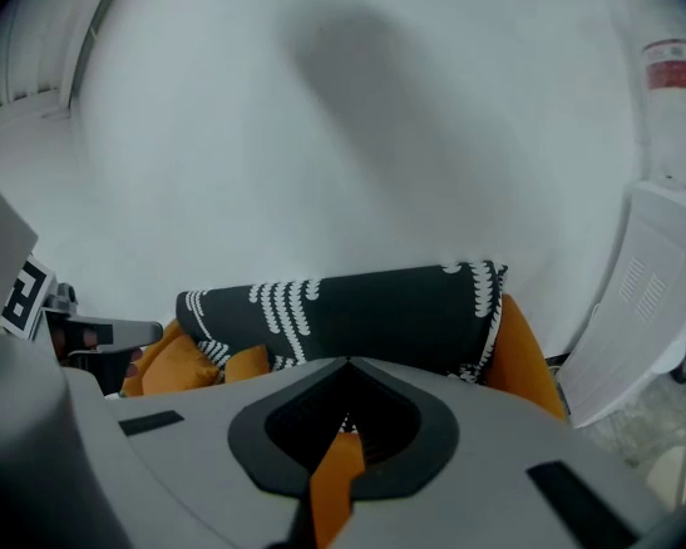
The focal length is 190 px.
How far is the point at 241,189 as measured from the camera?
0.459 meters

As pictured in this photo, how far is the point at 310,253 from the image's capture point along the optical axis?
20.00 inches

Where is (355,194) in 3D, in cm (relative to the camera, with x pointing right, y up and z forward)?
(2.6, 17.5, 39.1)

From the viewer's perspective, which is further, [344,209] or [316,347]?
[316,347]

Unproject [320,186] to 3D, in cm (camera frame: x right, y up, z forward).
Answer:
(-5.3, 20.0, 40.1)

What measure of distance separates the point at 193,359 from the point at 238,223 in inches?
23.78

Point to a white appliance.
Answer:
[659,302]

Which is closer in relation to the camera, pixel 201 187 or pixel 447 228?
pixel 447 228

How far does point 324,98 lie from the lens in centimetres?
29.0

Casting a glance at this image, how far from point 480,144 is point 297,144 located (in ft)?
1.240

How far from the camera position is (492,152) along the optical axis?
0.258m

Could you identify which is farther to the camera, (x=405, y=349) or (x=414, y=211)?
(x=405, y=349)

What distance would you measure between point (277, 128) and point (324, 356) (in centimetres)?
65.0

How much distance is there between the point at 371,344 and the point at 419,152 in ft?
1.556

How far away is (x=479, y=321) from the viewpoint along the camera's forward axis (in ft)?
1.188

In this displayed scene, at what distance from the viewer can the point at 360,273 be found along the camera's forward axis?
49.0 centimetres

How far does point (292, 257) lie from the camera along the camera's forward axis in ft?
1.736

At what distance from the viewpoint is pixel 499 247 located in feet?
1.143
